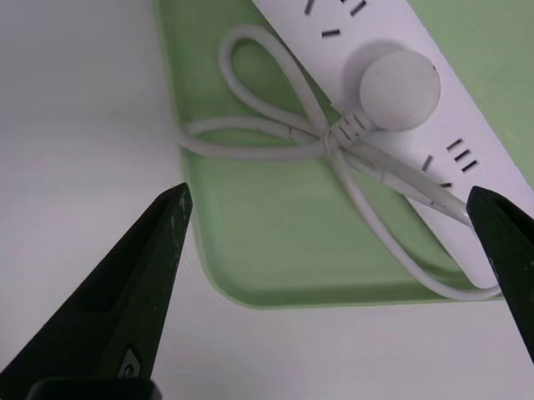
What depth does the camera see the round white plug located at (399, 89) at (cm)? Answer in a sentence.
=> In this image, the depth of the round white plug located at (399, 89) is roughly 14.4cm.
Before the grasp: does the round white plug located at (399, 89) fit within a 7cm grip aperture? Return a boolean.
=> True
